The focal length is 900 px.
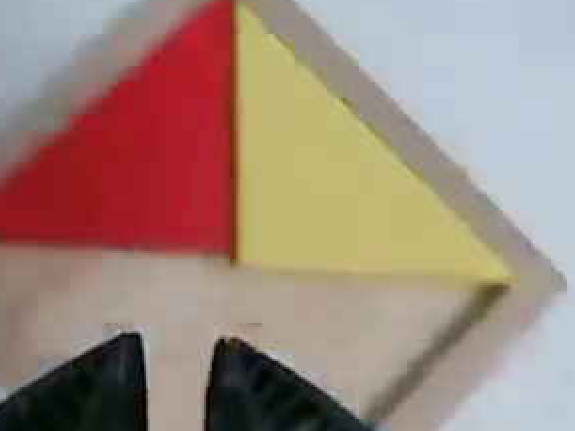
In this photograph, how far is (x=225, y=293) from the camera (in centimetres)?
21.5

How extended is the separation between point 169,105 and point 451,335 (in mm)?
88

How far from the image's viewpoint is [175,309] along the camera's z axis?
0.212 m

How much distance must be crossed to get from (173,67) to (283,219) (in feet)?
0.149

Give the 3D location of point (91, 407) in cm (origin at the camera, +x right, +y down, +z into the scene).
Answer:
(-2.3, 2.3, 10.5)

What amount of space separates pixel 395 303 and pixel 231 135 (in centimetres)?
5.7

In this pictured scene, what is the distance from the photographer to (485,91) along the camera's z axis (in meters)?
0.237

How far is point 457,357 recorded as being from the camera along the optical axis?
22.3 cm

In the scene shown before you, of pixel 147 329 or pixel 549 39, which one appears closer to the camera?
pixel 147 329

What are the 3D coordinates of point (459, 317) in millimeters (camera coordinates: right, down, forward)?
(41, 25, 225)

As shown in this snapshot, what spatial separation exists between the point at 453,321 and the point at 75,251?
9.3 cm

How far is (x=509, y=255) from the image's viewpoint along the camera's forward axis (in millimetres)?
230

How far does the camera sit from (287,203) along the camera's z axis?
21.7 cm

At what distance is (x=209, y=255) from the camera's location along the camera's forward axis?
215 millimetres

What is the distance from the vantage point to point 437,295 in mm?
225

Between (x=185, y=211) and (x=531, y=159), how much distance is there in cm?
9.0

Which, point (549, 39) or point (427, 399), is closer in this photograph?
point (427, 399)

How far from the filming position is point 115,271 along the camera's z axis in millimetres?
210

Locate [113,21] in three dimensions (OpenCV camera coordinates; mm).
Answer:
(-43, -48, 220)

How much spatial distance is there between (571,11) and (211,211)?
0.361ft
